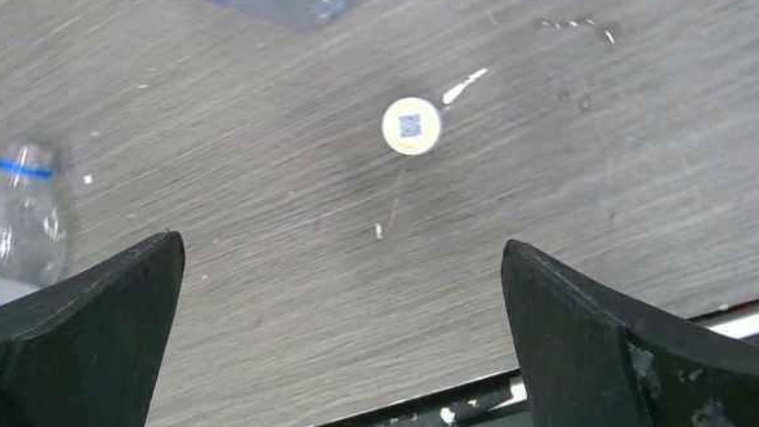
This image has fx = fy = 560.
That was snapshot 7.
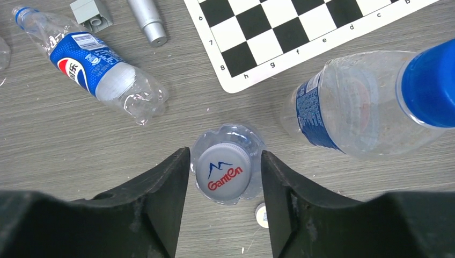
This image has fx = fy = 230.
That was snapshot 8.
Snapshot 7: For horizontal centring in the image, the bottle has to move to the right.
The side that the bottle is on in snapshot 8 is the left.
